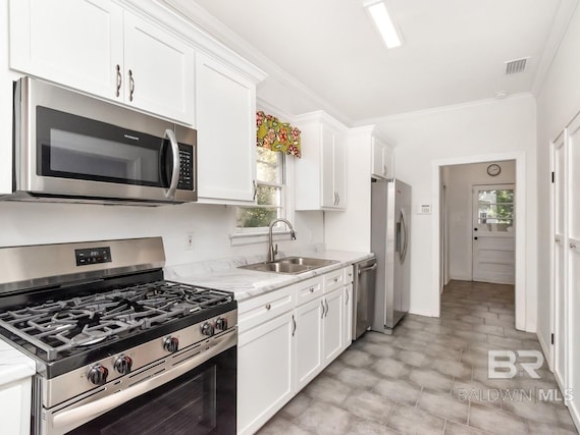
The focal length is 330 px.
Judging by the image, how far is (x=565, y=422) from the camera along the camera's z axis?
2.04 m

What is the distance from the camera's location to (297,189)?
10.9 feet

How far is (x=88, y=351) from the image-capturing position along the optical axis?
3.23 feet

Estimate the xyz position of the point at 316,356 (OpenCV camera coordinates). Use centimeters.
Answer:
(20, 106, 249)

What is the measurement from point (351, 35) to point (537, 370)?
124 inches

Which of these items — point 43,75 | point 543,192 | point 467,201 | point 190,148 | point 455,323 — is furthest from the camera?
point 467,201

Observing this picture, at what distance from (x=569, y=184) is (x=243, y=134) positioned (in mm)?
2176

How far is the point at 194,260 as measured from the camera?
223 centimetres

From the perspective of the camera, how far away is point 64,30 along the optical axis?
126 cm

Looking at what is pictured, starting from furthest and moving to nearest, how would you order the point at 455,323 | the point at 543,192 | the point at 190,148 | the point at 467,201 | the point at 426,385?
the point at 467,201, the point at 455,323, the point at 543,192, the point at 426,385, the point at 190,148

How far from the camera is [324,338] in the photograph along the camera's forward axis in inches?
102

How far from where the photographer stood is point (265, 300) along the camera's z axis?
74.2 inches

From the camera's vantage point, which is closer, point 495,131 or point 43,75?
point 43,75

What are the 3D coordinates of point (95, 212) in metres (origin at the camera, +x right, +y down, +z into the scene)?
(-1.00, -0.03, 1.68)

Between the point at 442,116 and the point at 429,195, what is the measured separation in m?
1.02

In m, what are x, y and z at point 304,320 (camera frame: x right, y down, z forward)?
(0.10, 0.73, 2.30)

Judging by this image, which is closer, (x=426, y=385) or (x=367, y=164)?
(x=426, y=385)

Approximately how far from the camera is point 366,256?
133 inches

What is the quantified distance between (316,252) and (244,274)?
5.16 feet

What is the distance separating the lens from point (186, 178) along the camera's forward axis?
66.6 inches

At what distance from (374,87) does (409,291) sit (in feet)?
8.42

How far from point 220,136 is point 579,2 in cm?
234
